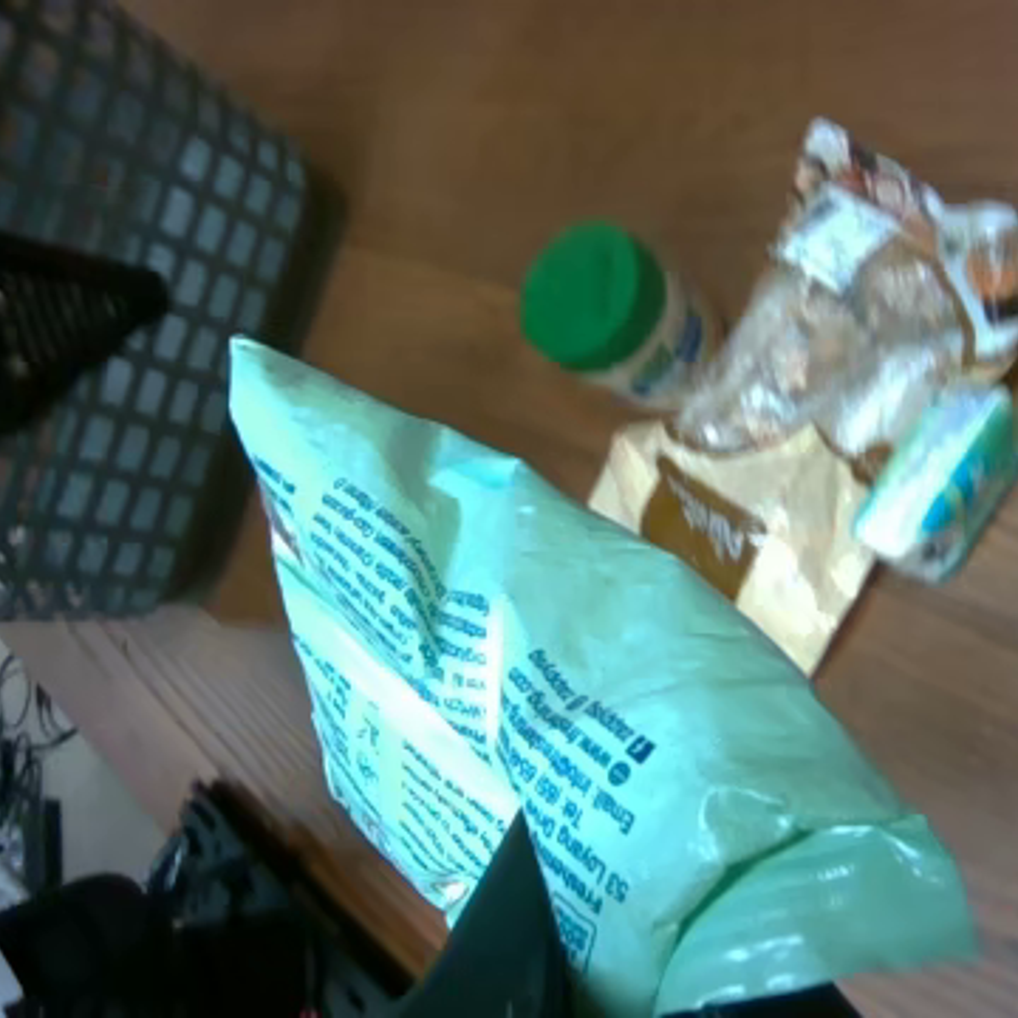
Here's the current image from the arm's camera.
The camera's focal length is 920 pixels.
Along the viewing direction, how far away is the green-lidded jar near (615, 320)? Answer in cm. 39
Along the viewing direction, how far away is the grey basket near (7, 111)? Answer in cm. 46
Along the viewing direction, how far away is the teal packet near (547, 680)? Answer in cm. 8
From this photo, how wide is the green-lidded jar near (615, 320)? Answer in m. 0.06
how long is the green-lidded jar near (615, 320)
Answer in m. 0.09
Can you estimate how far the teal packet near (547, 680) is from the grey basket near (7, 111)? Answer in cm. 54
